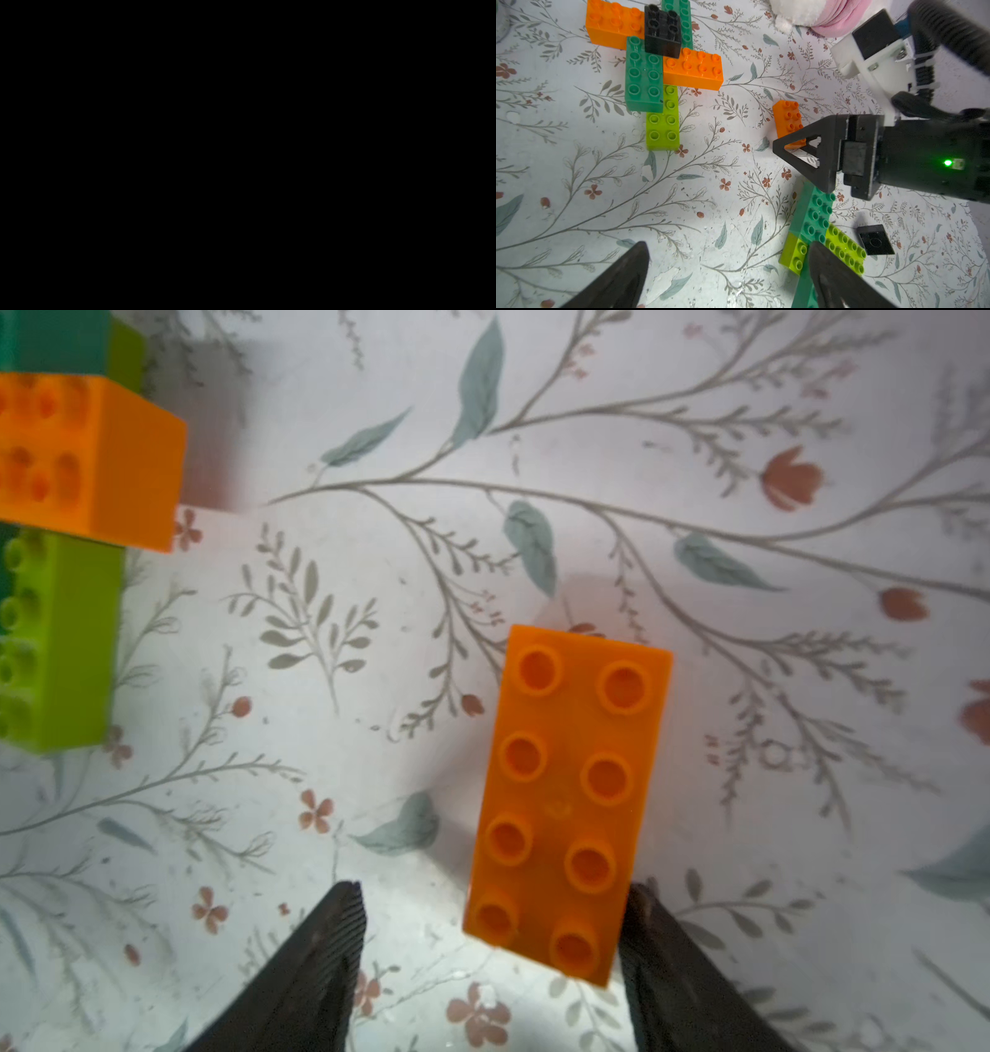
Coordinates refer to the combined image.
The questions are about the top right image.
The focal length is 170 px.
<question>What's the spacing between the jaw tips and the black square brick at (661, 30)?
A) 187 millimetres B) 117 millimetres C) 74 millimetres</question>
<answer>A</answer>
